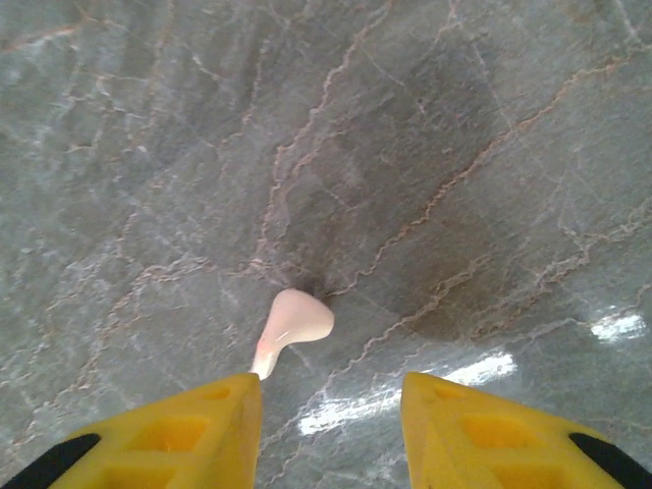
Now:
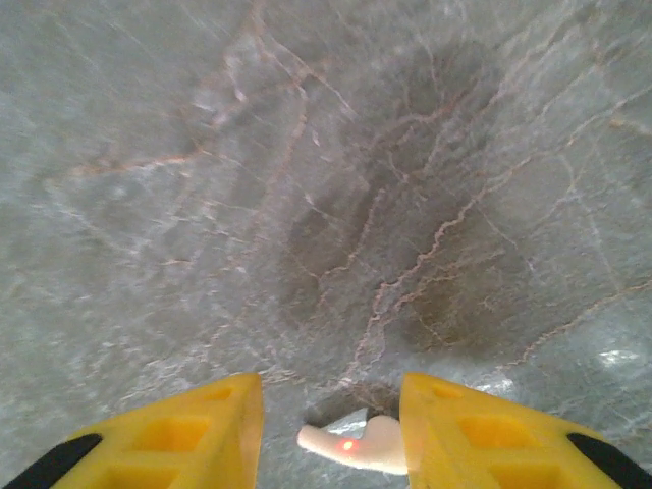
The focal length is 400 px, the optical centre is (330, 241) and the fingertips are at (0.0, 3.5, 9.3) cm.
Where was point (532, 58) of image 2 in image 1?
out of view
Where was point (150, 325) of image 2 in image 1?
[63, 223]
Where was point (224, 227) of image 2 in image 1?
[120, 103]
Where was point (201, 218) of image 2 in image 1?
[96, 95]
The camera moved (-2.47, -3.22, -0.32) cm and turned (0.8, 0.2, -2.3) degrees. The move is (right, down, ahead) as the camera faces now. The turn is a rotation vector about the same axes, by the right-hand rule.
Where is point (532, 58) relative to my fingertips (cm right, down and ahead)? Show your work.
In image 1: out of view, so can't triangulate
Depth ≈ 7.7 cm
Right of the camera = (x − centre x) × depth / focal length = (532 − 330) × 7.7 / 400 = 3.9 cm
Down from the camera = (y − centre y) × depth / focal length = (58 − 241) × 7.7 / 400 = -3.5 cm
From the fingertips = (right, down, depth) − fingertips = (3.9, -3.5, 7.7) − (0.0, 3.5, 9.3) = (3.9, -7.0, -1.6) cm
Would closing now pinch that exact spot? no
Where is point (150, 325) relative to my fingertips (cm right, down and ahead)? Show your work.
In image 1: (63, 223)
Lens distortion: small
Without the rotation = (63, 223) rotated by (-0.8, -0.2, 2.3) degrees = (62, 218)
Disparity in y = 218 − 325 = -107 px
Pixels from centre = 218 − 241 = -23 px
Depth = (focal length × move down − pixels from centre × move ahead) / disparity = (400 × (-3.22) − (-23) × (-0.32)) / (-107) = (-1288 − 7.36) / (-107) = -1295.36 / (-107) = 12.1 cm
Right of the camera = (x − centre x) × depth / focal length = (150 − 330) × 12.1 / 400 = -5.4 cm
Down from the camera = (y − centre y) × depth / focal length = (325 − 241) × 12.1 / 400 = 2.5 cm
From the fingertips = (right, down, depth) − fingertips = (-5.4, 2.5, 12.1) − (0.0, 3.5, 9.3) = (-5.4, -1.0, 2.8) cm
Would closing now pinch that exact spot? no
